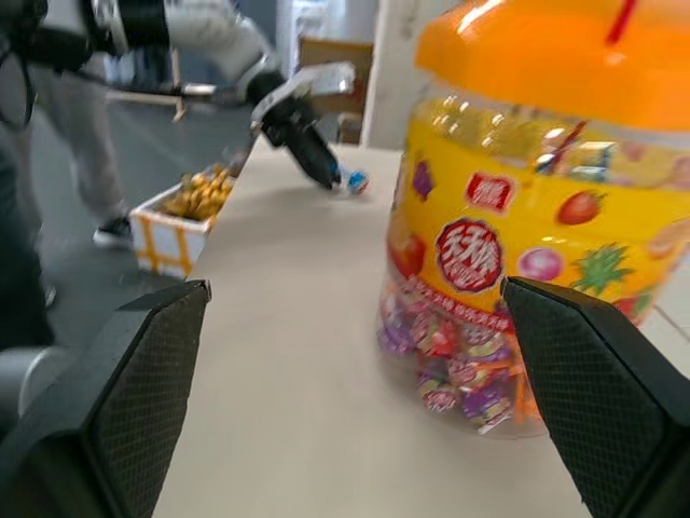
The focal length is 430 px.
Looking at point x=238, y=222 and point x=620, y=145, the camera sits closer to point x=620, y=145.
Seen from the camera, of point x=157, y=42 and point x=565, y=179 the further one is point x=157, y=42.
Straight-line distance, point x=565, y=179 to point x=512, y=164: 20 mm.
